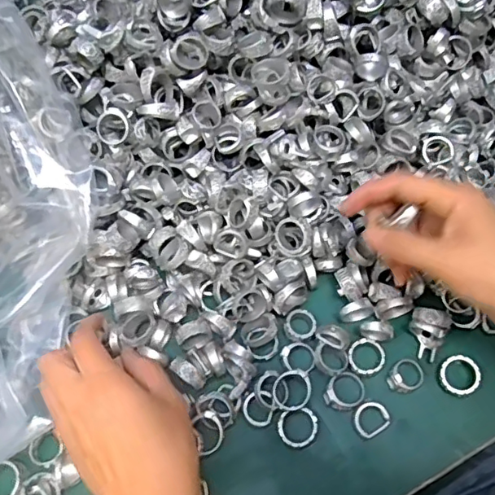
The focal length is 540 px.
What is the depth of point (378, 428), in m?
0.369
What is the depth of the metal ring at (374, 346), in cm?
38.5
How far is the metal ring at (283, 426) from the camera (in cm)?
36.8
